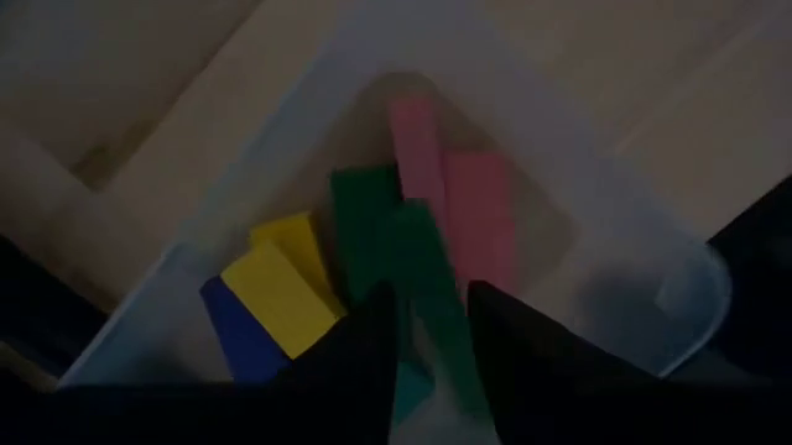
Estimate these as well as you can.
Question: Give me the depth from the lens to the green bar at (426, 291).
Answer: 148 mm

